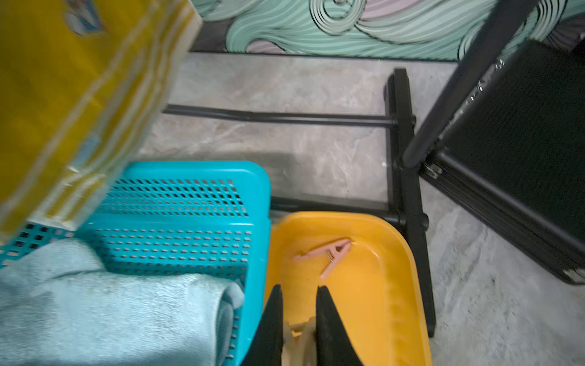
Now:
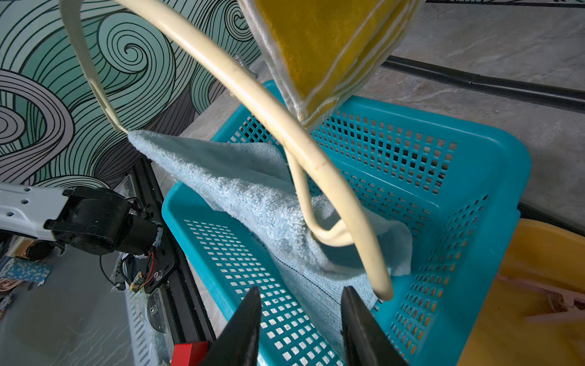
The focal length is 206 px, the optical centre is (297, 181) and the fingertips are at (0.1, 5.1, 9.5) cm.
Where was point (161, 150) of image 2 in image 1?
out of view
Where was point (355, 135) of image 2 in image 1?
[155, 195]
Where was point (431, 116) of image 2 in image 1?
[205, 165]
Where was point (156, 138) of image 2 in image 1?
out of view
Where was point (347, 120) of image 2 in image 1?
[138, 183]
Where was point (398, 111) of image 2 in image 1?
[179, 165]
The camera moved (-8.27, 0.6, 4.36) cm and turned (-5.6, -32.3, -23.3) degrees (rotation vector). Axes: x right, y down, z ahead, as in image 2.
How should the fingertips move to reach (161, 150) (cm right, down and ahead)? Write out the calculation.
Match in image 1: out of view, so can't triangulate
Depth ≈ 20.9 cm
Right of the camera ≈ -13.9 cm
Down from the camera ≈ -2.9 cm
From the fingertips = (right, down, depth) − fingertips = (-13.9, -2.9, 20.9) − (0.1, 5.1, 9.5) = (-14.0, -8.0, 11.4) cm
Would closing now pinch that exact spot? no
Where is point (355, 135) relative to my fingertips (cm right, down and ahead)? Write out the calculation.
Match in image 1: (155, 195)
Lens distortion: small
With the camera's turn undone = (155, 195) rotated by (5.6, 32.3, 23.3) degrees = (294, 148)
Disparity in x = 294 − 355 = -61 px
Pixels from centre = 294 − 297 = -3 px
Depth = (focal length × move right − pixels from centre × move ahead) ÷ disparity = (206 × (-8.27) − (-3) × 4.36) ÷ (-61) = (-1703.62 − (-13.08)) ÷ (-61) = -1690.54 ÷ (-61) = 27.7 cm
Right of the camera ≈ 7.7 cm
Down from the camera ≈ -5.7 cm
From the fingertips = (right, down, depth) − fingertips = (7.7, -5.7, 27.7) − (0.1, 5.1, 9.5) = (7.6, -10.8, 18.2) cm
Would closing now pinch that exact spot? no
